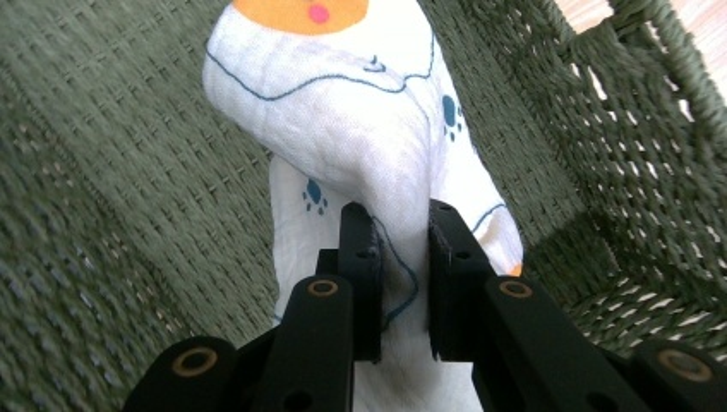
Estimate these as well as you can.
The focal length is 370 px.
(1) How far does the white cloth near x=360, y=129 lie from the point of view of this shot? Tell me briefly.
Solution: About 8.9 centimeters.
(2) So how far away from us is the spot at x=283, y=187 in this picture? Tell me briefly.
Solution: About 15.5 centimeters.
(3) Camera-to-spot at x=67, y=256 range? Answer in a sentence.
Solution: I'd say 18.5 centimeters.
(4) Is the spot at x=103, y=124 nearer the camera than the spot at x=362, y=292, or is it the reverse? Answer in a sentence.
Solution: That's the spot at x=362, y=292.
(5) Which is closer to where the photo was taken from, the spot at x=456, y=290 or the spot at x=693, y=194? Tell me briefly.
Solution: The spot at x=456, y=290, by the look of it.
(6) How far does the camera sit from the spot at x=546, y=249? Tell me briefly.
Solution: Estimated at 23.6 centimeters.
